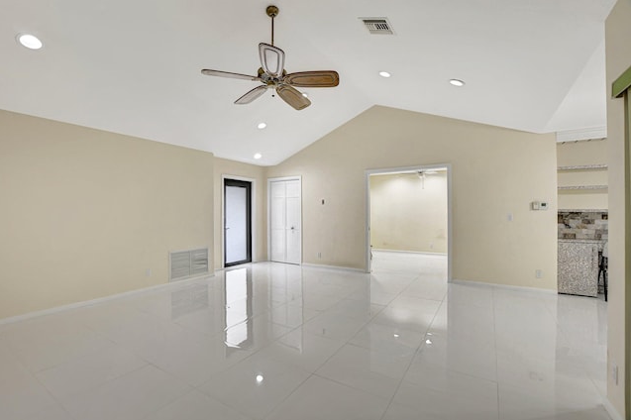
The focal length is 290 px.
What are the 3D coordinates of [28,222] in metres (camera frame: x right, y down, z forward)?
(-3.63, 0.16, 3.61)

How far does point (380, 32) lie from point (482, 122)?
298cm

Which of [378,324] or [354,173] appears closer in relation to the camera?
[378,324]

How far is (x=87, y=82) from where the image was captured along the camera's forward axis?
3.36 meters

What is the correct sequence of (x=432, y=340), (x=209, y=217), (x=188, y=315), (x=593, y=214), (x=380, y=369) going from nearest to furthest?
(x=380, y=369)
(x=432, y=340)
(x=188, y=315)
(x=593, y=214)
(x=209, y=217)

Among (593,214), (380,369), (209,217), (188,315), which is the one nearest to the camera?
(380,369)

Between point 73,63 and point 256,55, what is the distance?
1984 mm

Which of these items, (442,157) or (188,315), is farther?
(442,157)

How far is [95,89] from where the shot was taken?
11.5ft

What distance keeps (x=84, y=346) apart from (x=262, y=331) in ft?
5.73

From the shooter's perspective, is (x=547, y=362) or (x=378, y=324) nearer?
(x=547, y=362)

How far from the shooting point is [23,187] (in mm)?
3570

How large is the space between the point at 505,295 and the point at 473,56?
3605 mm

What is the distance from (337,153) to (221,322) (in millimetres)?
4400

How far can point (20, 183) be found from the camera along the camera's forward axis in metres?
3.55

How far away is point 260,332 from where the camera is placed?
10.3 ft

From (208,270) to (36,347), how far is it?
122 inches

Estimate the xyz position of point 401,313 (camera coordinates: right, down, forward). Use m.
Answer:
(1.12, 1.34, 3.70)

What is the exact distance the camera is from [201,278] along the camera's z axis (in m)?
5.65

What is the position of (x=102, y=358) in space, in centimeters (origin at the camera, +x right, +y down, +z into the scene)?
(-194, 135, 260)

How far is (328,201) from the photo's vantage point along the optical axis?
666 cm

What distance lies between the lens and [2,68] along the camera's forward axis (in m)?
2.95

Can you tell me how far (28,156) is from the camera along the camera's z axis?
142 inches
